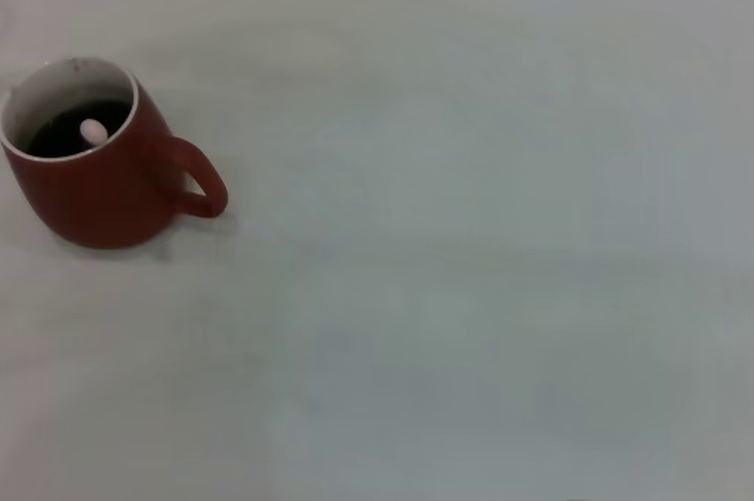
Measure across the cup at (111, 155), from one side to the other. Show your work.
Actual span ~ 10.2 cm
Opposite edges: (41, 219), (160, 111)
Apparent span = sqrt((160 - 41)**2 + (219 - 111)**2) = 161 px
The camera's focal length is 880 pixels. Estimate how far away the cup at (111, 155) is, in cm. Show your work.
Distance from the camera = focal length * actual span / apparent span = 880 * 10.2 / 161 = 55.8 cm
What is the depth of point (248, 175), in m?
0.599
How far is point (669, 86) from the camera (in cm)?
64.2
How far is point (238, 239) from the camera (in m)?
0.573
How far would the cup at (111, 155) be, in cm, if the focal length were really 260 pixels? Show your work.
Distance from the camera = focal length * actual span / apparent span = 260 * 10.2 / 161 = 16.5 cm
